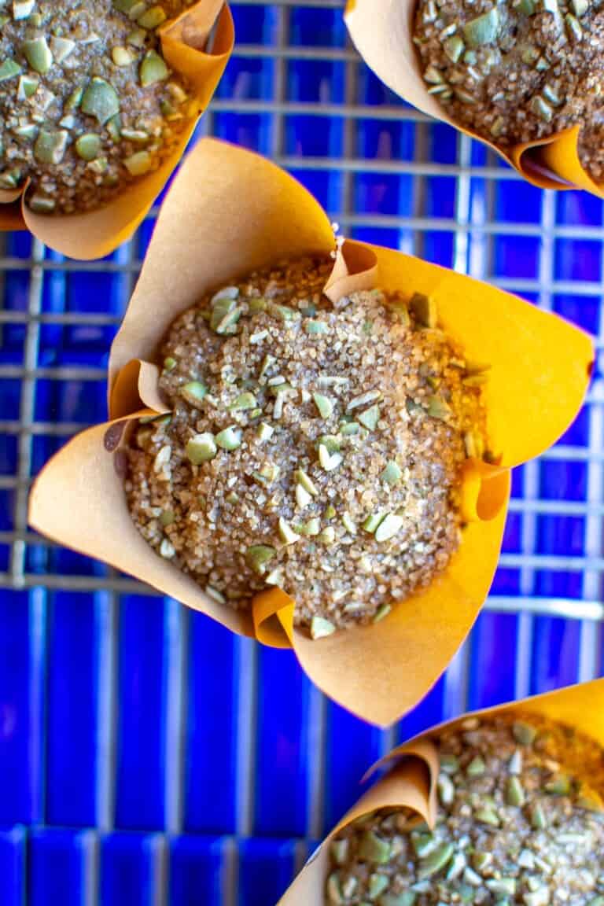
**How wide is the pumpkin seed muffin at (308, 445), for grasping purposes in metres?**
I'd put it at 0.071 meters.

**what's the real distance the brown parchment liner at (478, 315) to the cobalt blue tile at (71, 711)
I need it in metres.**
Roughly 0.133 meters.

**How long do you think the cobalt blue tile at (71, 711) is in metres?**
Somewhere around 0.054 meters.

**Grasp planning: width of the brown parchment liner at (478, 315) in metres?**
Close to 0.105 meters.

